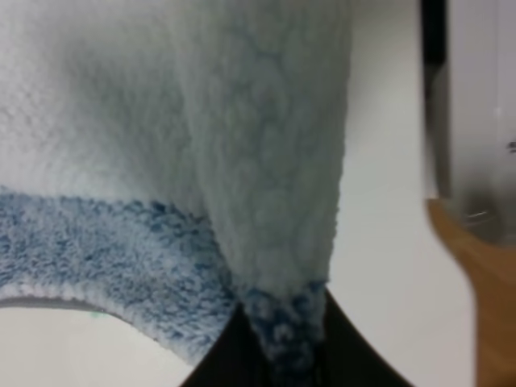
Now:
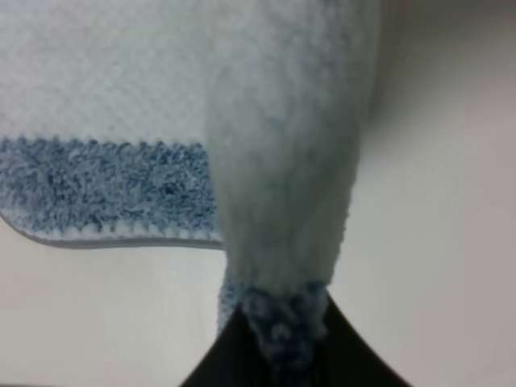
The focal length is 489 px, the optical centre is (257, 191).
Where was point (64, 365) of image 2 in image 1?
out of view
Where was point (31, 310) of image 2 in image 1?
out of view
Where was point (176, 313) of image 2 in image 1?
[29, 375]
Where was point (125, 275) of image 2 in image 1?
out of view
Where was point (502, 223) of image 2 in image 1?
[343, 228]
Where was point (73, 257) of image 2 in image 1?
out of view
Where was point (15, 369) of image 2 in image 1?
out of view
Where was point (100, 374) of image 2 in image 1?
out of view
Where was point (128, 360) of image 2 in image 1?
out of view
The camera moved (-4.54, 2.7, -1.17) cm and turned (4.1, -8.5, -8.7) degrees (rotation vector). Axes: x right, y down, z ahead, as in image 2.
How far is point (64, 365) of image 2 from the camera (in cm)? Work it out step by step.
Match in image 1: out of view, so can't triangulate
Depth by eye ≈ 27.1 cm
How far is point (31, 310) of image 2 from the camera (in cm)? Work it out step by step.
Match in image 1: out of view, so can't triangulate
Depth by eye ≈ 26.5 cm
